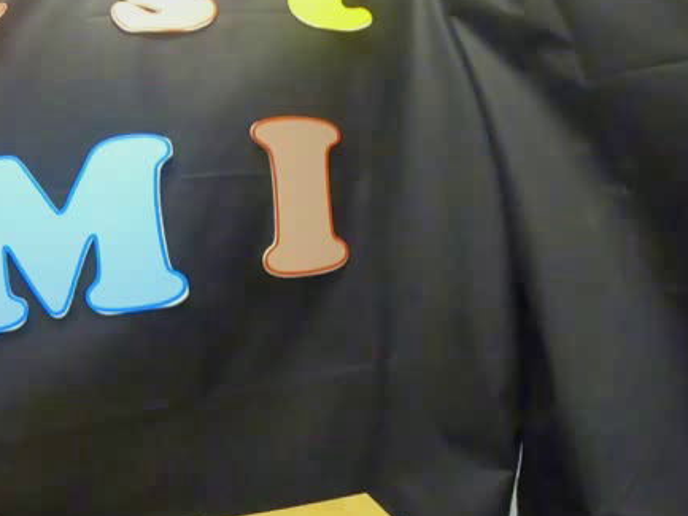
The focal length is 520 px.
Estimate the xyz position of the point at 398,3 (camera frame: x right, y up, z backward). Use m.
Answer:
(0.136, 0.645, -0.993)

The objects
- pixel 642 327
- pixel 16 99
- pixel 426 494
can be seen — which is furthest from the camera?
pixel 426 494

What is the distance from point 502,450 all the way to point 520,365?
0.170m

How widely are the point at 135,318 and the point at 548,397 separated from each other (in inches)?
25.55

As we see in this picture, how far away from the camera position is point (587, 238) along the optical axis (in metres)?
0.698

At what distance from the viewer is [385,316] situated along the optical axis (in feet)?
2.962

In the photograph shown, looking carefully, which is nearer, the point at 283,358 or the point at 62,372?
the point at 62,372

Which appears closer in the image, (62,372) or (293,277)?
(62,372)

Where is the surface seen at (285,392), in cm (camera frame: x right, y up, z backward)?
(-9.6, -25.1, -81.4)

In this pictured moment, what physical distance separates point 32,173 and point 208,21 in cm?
44.7

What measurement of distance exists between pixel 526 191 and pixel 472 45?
377mm

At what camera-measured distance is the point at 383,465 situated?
0.862 metres

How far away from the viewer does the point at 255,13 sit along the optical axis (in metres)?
0.879

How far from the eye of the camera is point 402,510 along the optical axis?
2.710ft

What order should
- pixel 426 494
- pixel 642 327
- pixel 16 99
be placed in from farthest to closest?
1. pixel 426 494
2. pixel 16 99
3. pixel 642 327

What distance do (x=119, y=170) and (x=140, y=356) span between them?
1.104ft

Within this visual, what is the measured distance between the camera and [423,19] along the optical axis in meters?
0.974

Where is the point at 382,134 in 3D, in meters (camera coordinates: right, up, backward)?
(0.075, 0.266, -0.939)

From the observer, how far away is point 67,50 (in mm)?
737

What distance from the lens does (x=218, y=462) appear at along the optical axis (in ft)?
2.460

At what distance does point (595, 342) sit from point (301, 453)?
52.5cm

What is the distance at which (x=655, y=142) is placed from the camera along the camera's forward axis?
0.597 meters

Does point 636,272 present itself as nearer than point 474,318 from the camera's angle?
Yes
